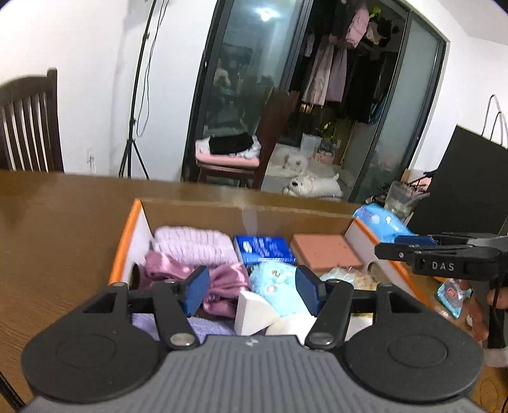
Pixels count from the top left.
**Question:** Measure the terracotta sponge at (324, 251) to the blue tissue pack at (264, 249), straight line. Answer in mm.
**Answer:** Roughly 90 mm in a straight line.

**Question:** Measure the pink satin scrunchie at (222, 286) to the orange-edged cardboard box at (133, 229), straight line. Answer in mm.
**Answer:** Roughly 107 mm in a straight line.

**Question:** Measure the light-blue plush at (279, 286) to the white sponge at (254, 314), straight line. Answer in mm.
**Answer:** Roughly 56 mm in a straight line.

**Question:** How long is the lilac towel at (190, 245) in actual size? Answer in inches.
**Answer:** It comes to about 3.9 in.

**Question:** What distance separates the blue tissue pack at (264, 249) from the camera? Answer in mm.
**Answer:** It's 311 mm away.

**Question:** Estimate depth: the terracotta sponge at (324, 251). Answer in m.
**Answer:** I'd estimate 0.329 m.

